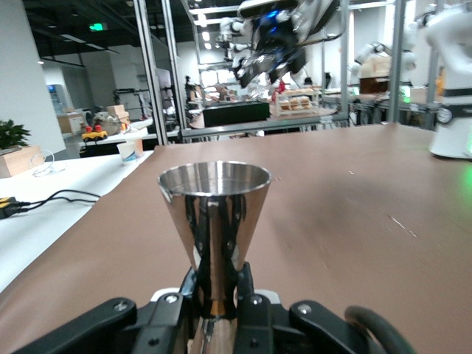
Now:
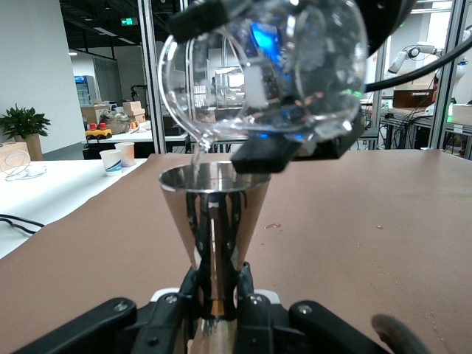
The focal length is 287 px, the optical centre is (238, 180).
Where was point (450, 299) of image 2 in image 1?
[396, 200]
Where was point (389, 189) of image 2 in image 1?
[358, 152]
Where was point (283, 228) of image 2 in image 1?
[285, 180]
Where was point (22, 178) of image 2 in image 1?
[48, 173]
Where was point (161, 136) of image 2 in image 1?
[163, 130]
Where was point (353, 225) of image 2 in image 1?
[334, 174]
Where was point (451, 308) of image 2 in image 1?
[397, 204]
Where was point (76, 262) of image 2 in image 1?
[142, 213]
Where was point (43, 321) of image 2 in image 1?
[143, 239]
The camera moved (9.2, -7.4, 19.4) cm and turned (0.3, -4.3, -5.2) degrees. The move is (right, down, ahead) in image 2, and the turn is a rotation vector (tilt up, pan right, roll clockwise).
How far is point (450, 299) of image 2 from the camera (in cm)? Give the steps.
In image 1: (396, 200)
Lens distortion: small
Without the rotation = (396, 200) rotated by (-0.3, 4.3, 5.2) degrees = (423, 218)
Disparity in y = 218 - 299 = -81 px
Pixels from centre = 218 - 180 = 38 px
Depth = (focal length * move down - pixels from centre * move ahead) / disparity = (287 * (-7.4) - 38 * 19.4) / (-81) = (-2123.8 - 737.2) / (-81) = -2861 / (-81) = 35.3 cm
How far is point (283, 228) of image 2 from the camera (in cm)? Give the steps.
In image 1: (285, 180)
Lens distortion: small
Without the rotation = (285, 180) rotated by (-0.3, 4.3, 5.2) degrees = (307, 187)
Disparity in y = 187 - 228 = -41 px
Pixels from centre = 187 - 180 = 7 px
Depth = (focal length * move down - pixels from centre * move ahead) / disparity = (287 * (-7.4) - 7 * 19.4) / (-41) = (-2123.8 - 135.8) / (-41) = -2259.6 / (-41) = 55.1 cm
